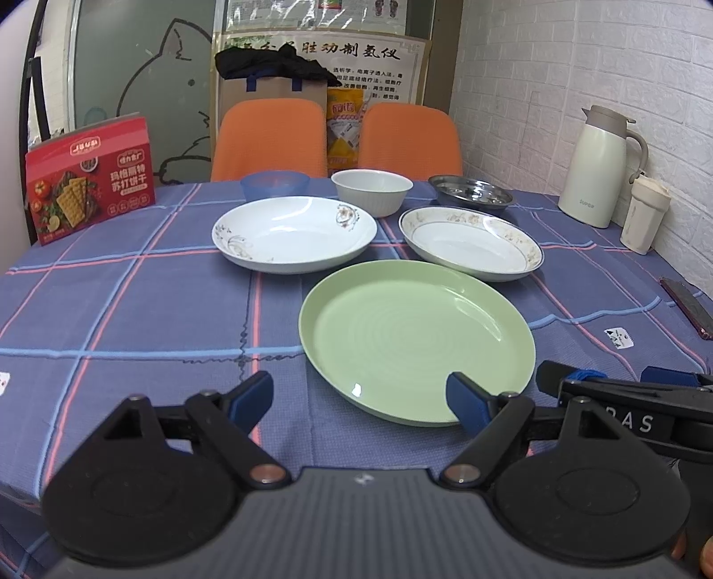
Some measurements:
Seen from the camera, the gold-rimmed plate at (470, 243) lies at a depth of 40.7 cm.
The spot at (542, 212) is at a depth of 58.7 cm.
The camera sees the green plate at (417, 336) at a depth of 25.8 cm.
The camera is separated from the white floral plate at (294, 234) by 38.4 cm.
